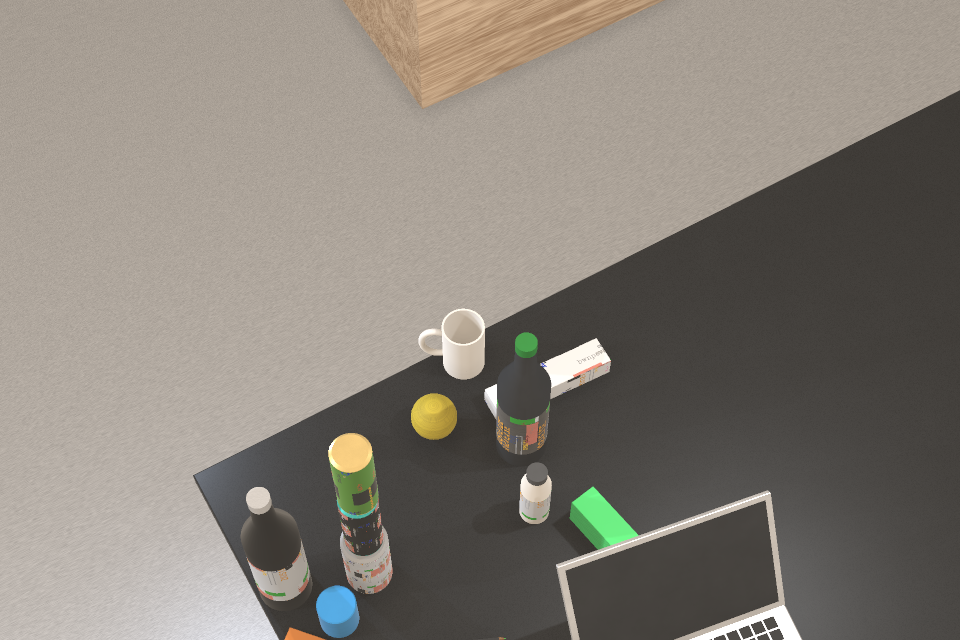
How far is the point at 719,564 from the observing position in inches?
77.57

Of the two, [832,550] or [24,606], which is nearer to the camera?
[832,550]

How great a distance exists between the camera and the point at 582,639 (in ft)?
6.398

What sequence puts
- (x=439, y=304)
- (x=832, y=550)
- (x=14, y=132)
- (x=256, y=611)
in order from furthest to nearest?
(x=14, y=132) > (x=439, y=304) > (x=256, y=611) > (x=832, y=550)

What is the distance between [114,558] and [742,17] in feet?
6.709

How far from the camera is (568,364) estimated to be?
86.88 inches

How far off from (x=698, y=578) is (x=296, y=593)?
55.5cm

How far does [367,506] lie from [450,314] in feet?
1.448

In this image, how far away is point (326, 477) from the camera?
84.59 inches

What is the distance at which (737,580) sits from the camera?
6.529ft

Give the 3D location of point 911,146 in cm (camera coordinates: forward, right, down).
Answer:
(247.5, 74.1, -29.8)

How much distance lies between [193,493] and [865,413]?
144.4cm

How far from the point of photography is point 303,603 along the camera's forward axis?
2.046 metres

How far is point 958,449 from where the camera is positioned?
7.127ft

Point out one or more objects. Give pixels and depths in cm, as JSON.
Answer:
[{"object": "mug", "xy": [457, 354], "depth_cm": 217.3}, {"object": "cylinder", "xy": [337, 611], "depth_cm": 197.7}]

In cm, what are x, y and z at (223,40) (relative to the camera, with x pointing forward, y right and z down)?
(365.6, -65.0, -70.9)

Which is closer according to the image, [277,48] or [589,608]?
[589,608]

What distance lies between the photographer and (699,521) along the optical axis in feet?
6.344
